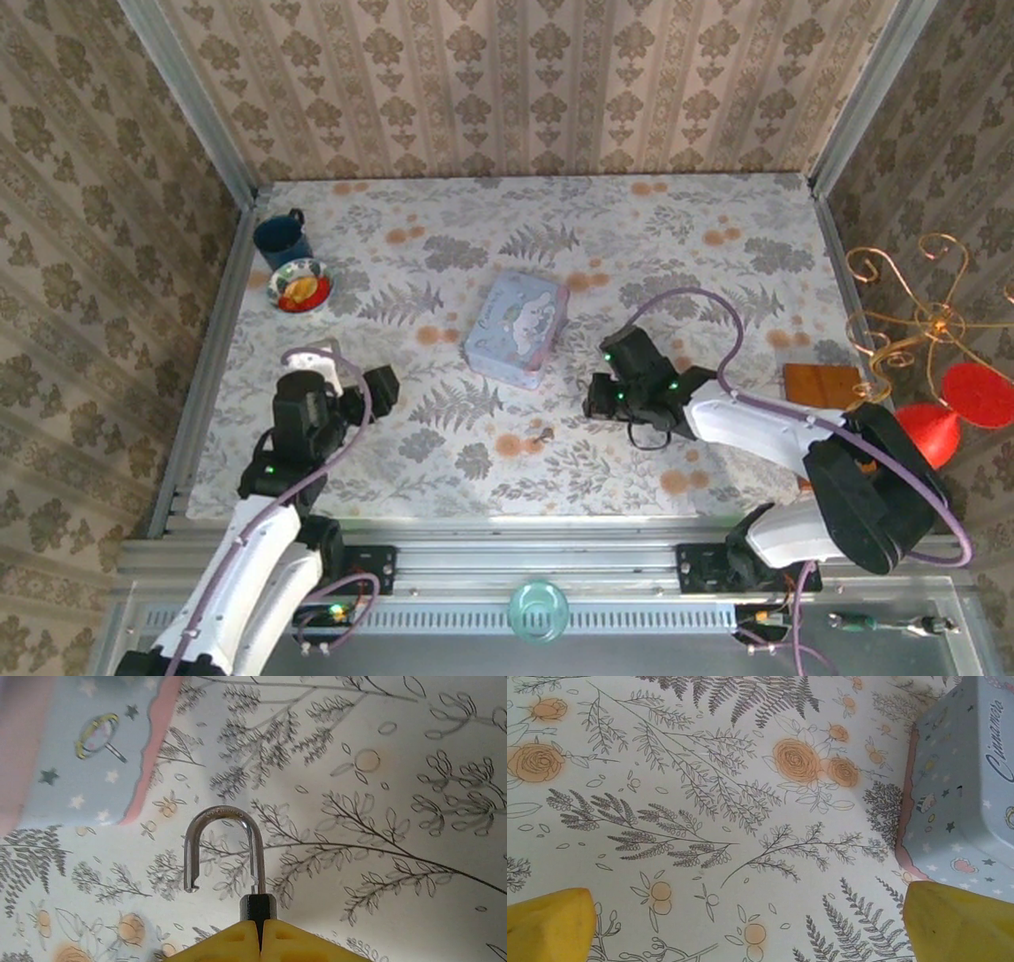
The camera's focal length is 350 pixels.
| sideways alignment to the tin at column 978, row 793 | 0.138m right |
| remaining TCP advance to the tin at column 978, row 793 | 0.109m |
